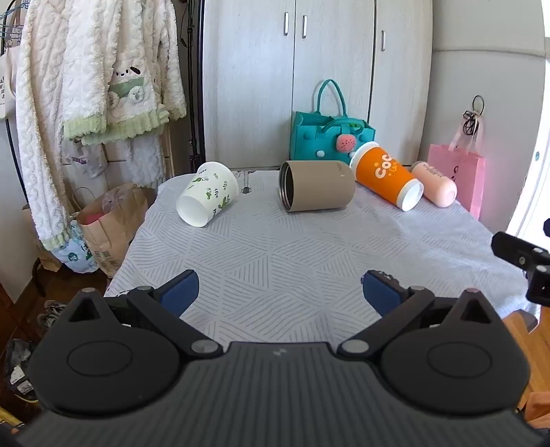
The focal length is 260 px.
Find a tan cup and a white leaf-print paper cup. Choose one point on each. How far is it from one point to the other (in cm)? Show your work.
Tan cup: pixel (308, 185), depth ≈ 34.7 cm
White leaf-print paper cup: pixel (212, 188), depth ≈ 33.3 cm
Gap across the image ≈ 12.8 cm
Depth gap = 34.7 - 33.3 = 1.4 cm
Straight-line distance = √(gap across the image² + depth gap²) = √(12.8² + 1.4²) = 12.9 cm
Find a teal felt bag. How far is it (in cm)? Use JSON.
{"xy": [316, 132], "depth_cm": 80.5}
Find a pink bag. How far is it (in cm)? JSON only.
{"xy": [461, 165], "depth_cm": 79.9}
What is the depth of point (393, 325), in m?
0.067
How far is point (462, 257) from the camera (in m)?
0.296
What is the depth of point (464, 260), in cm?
28.9
